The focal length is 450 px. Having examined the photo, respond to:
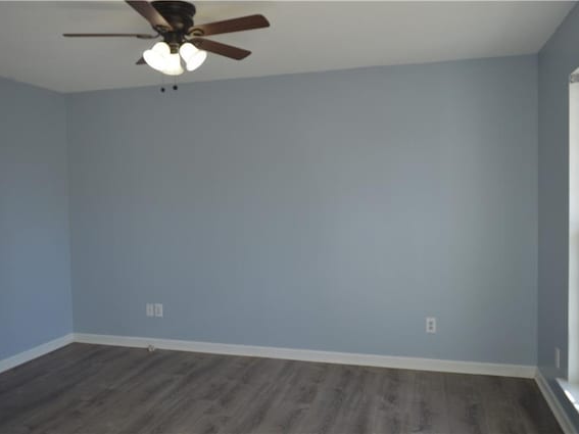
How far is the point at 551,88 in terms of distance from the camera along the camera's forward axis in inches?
117

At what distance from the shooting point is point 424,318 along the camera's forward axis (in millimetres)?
3630

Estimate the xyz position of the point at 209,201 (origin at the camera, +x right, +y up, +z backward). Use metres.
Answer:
(-0.72, 0.14, -4.07)

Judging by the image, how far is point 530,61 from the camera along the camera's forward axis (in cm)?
337

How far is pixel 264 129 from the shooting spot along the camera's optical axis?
3919 millimetres

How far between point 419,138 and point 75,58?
2707mm

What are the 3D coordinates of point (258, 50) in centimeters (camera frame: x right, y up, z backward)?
(-22, 119, -321)

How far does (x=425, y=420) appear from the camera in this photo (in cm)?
284

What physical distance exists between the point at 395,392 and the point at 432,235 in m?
1.22

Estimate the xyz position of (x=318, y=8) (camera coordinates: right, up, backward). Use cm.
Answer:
(16, 115, -250)

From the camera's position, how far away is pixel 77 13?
2.52 metres

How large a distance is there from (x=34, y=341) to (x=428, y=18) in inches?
161

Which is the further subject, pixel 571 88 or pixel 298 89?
pixel 298 89

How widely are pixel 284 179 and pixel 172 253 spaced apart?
1.29 m

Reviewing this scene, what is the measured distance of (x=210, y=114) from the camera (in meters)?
4.05

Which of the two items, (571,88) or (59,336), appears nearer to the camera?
(571,88)

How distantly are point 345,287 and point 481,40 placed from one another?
6.84ft

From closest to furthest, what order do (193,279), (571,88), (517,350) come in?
(571,88), (517,350), (193,279)

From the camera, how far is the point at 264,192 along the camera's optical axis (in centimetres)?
393

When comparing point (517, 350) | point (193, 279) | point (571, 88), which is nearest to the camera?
point (571, 88)

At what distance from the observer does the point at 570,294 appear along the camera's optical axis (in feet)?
8.65

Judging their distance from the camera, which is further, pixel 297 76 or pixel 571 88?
pixel 297 76

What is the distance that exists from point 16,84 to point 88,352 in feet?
8.11
